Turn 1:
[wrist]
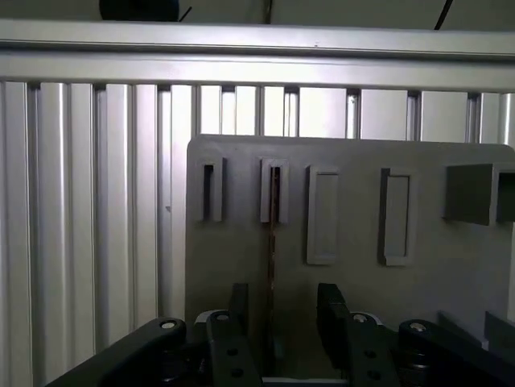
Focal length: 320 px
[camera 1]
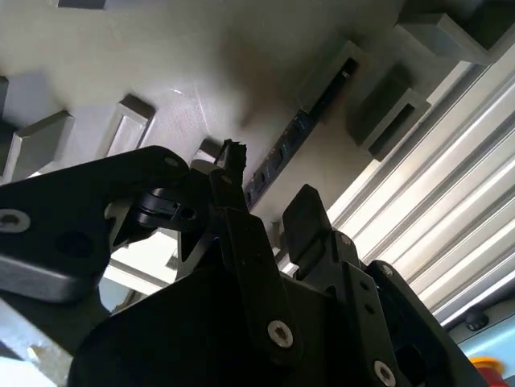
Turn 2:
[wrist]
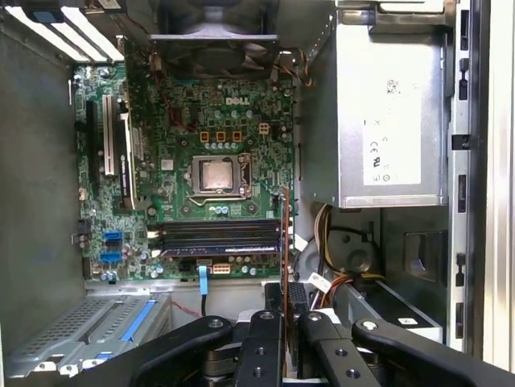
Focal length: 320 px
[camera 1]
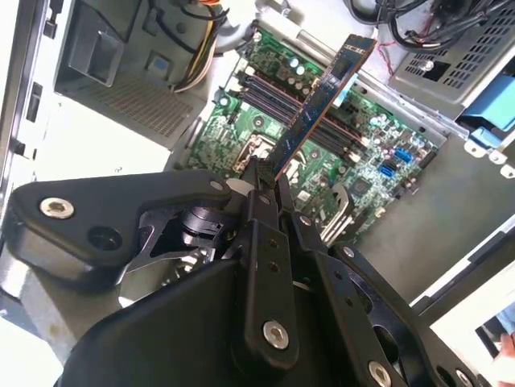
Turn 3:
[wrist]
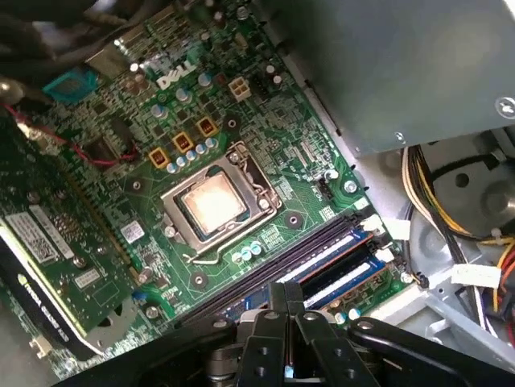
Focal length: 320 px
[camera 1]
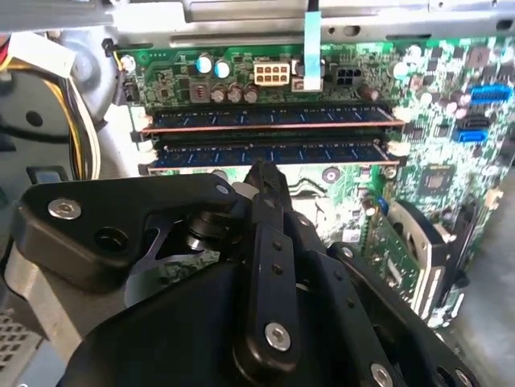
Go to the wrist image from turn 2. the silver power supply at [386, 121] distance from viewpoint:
227 mm
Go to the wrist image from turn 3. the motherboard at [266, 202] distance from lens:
209 mm
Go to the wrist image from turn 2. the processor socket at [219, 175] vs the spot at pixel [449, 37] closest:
The spot at pixel [449, 37]
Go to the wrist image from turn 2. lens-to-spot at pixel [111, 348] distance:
255 mm
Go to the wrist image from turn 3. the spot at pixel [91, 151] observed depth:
207 mm
